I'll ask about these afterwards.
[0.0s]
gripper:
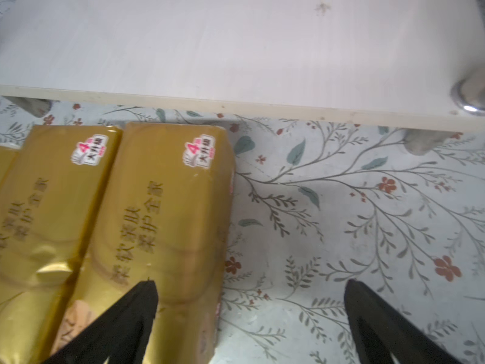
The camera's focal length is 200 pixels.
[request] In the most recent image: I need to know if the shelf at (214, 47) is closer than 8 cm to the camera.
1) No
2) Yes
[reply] 1
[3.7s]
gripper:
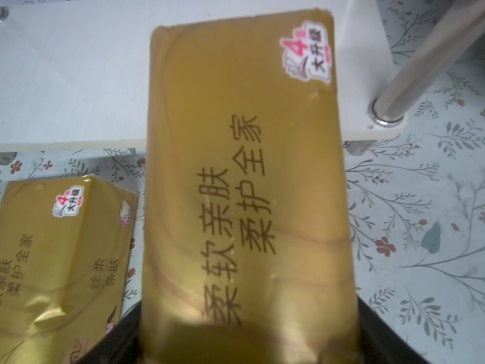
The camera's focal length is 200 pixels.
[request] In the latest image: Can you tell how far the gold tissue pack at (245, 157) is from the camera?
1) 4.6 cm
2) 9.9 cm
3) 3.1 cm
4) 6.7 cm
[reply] 4
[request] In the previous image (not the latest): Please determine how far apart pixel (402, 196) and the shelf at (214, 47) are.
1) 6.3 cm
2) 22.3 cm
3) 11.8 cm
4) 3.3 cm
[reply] 2
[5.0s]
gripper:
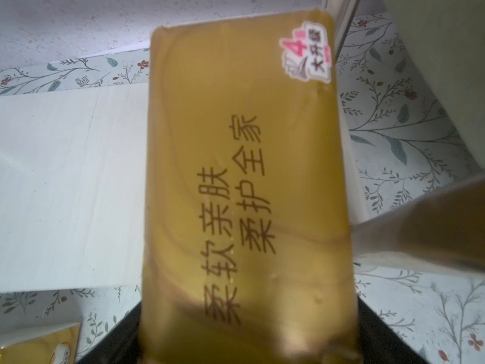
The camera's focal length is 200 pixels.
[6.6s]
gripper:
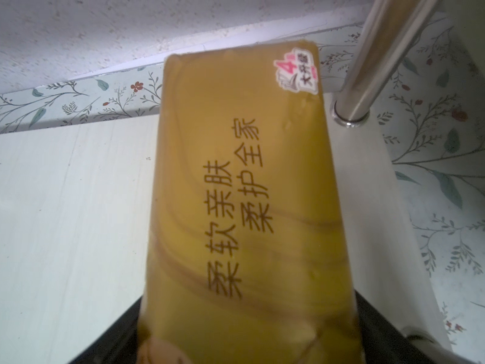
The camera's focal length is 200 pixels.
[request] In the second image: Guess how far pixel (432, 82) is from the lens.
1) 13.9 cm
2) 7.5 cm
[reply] 1
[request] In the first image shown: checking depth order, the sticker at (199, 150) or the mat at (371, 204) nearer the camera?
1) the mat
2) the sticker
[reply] 2
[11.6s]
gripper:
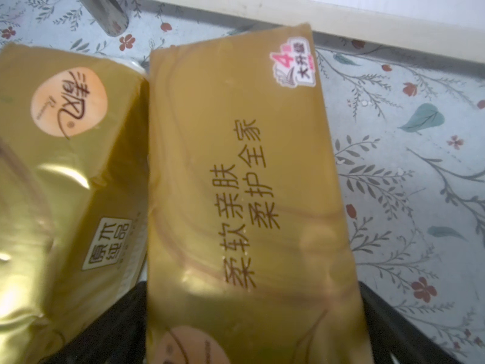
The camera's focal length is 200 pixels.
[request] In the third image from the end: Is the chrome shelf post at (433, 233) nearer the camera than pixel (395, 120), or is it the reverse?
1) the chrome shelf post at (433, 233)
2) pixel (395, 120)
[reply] 1
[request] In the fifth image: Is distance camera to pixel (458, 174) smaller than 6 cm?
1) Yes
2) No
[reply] 2
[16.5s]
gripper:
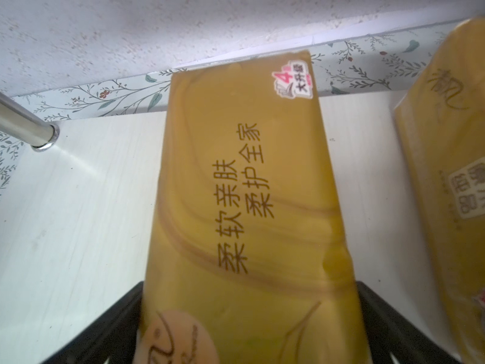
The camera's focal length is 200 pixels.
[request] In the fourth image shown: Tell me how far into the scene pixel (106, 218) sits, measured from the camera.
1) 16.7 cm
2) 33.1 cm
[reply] 1
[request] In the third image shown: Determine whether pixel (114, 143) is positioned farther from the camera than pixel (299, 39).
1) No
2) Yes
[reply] 2
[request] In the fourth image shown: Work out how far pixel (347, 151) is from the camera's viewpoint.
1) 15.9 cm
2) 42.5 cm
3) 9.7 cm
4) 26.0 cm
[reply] 1
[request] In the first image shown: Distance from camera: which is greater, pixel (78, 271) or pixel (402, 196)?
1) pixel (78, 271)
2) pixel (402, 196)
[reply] 2
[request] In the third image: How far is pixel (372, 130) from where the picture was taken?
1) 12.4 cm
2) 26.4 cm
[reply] 2
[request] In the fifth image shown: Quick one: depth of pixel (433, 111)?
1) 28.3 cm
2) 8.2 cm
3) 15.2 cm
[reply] 3
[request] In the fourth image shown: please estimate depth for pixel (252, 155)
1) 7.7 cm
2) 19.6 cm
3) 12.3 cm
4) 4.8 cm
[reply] 1
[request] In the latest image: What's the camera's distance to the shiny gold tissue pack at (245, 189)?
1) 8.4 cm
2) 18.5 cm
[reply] 1
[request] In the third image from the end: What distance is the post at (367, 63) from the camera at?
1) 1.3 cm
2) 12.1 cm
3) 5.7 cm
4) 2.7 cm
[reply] 2
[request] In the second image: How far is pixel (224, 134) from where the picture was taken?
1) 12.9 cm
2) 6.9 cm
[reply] 2
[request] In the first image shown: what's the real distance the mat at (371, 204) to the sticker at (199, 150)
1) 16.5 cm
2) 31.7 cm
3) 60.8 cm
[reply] 1
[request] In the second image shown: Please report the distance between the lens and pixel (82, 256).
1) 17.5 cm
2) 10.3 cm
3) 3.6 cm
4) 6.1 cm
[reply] 1
